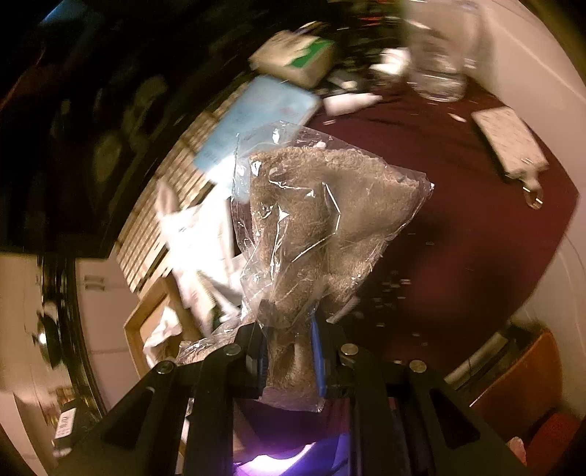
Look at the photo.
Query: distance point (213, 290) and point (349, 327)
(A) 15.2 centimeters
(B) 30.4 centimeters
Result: (A)
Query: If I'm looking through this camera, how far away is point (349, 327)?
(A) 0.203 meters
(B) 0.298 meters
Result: (A)
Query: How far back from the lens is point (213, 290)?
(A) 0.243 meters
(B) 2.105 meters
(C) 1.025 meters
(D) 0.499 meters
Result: (A)
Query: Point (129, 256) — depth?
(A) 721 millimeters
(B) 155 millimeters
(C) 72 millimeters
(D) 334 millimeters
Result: (D)
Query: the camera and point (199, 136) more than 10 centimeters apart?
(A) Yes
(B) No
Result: (A)
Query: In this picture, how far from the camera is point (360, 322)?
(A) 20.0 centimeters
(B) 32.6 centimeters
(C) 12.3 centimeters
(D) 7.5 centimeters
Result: (A)
